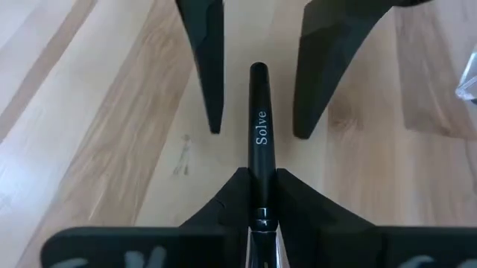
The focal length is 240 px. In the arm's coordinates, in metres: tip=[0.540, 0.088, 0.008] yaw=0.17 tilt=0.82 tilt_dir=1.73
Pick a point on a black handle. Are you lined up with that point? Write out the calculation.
Black handle: at (258, 159)
Spot straight below the gripper: (262, 175)
Offset right in the image ~ -0.002 m
Offset up in the image ~ 0.003 m
Image right, in the arm's axes = (cos(yaw), sin(yaw)) = (cos(0.17), sin(0.17)) = (0.986, 0.169)
Image up, in the arm's axes = (-sin(yaw), cos(yaw)) = (-0.169, 0.986)
Move = offset right * image right + offset up * image up = -0.002 * (0.986, 0.169) + 0.003 * (-0.169, 0.986) = (-0.002, 0.003) m
Goal = tip + move = (0.540, 0.088) + (-0.002, 0.003) = (0.538, 0.091) m
Distance to move = sqrt((-0.002)**2 + 0.003**2) = 0.004 m
Lined up (within 0.02 m)? 0.004 < 0.02, so yes
